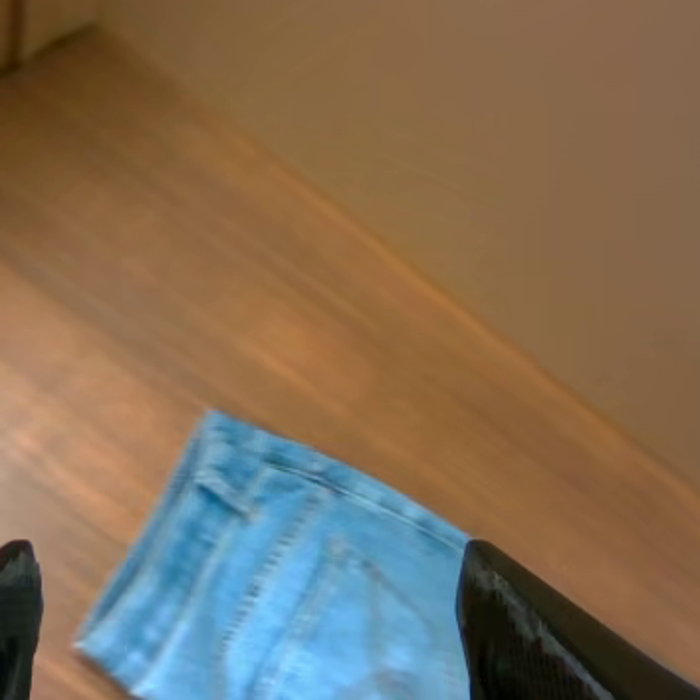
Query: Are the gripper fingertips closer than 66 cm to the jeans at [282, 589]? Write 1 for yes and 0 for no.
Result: 1
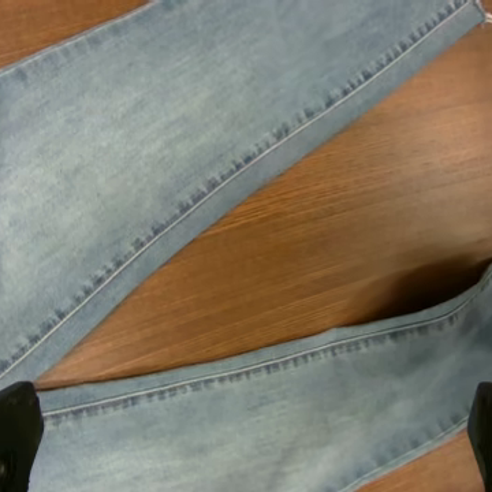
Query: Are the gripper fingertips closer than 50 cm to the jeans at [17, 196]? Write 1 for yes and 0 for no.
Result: 1
